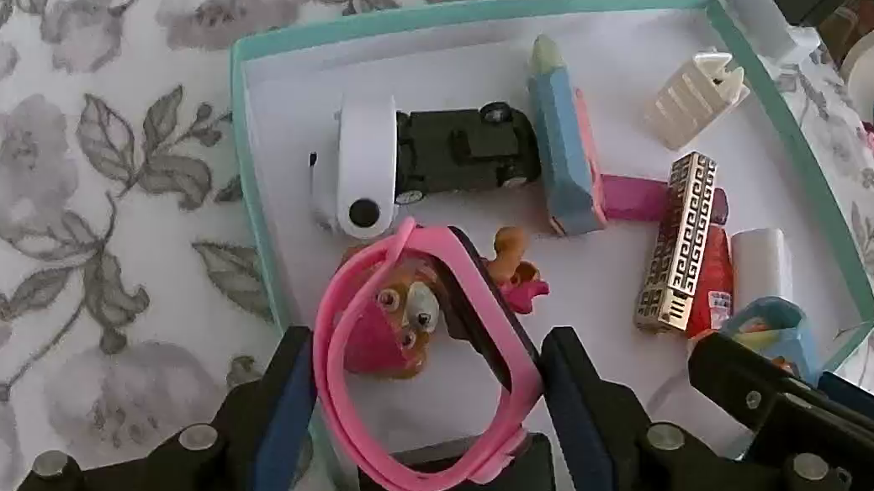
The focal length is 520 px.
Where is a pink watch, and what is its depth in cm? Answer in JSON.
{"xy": [361, 276], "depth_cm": 13.6}
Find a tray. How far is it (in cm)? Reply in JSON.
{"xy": [440, 55], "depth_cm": 24.4}
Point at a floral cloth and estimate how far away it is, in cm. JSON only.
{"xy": [6, 257], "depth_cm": 16.9}
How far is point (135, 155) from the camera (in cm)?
19.9
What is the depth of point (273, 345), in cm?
18.2
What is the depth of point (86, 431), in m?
0.152
